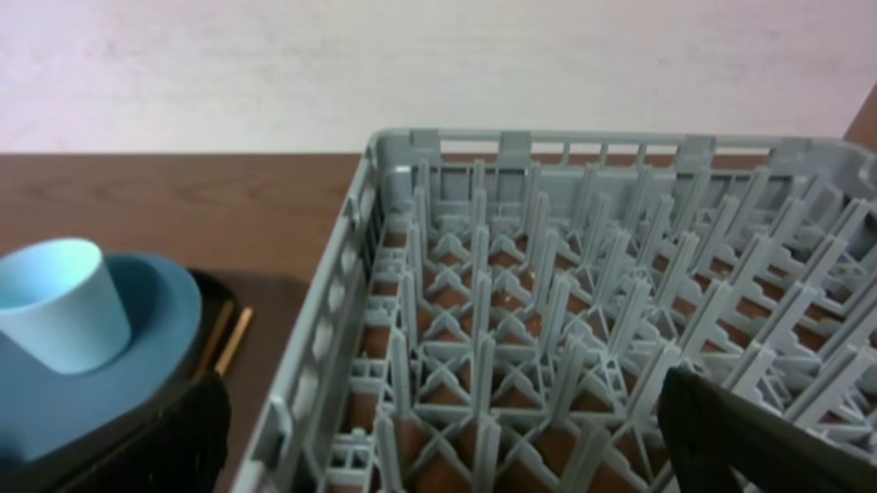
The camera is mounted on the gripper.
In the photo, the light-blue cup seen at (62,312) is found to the left of the gripper.
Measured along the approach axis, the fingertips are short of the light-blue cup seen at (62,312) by eighteen centimetres.
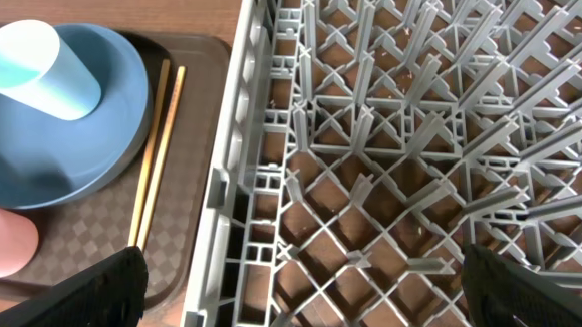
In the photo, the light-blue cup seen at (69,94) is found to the left of the gripper.
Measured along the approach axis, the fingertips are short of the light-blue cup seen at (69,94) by twenty-four centimetres.
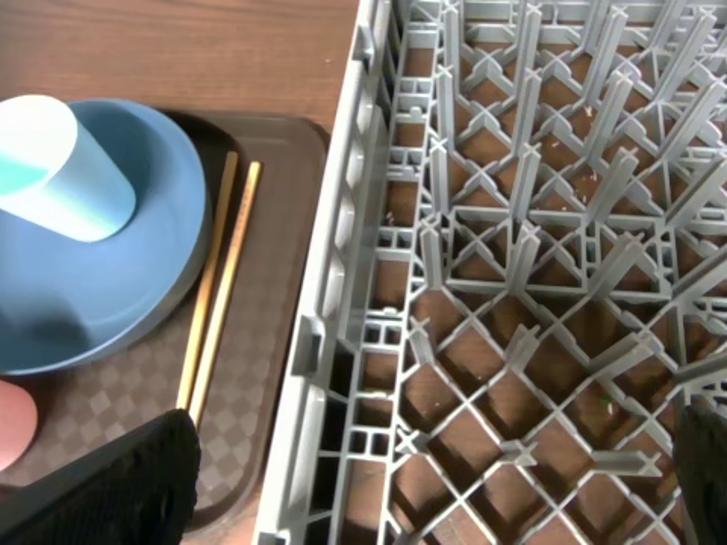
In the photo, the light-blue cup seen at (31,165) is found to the left of the gripper.
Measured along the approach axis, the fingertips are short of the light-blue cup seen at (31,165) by twenty-six centimetres.
